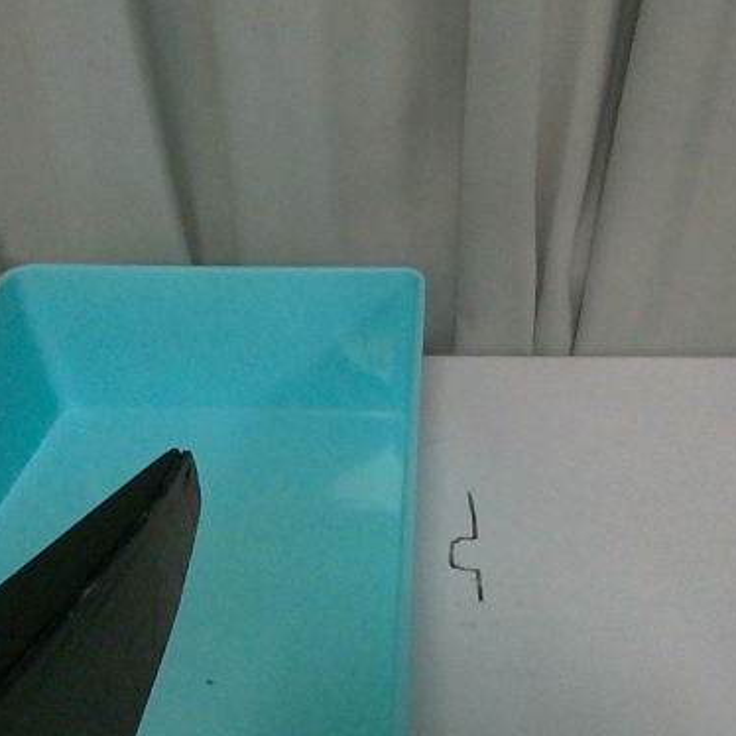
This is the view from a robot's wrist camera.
How far the fingers are from the turquoise bin at column 81, row 372? Answer: 44.6 cm
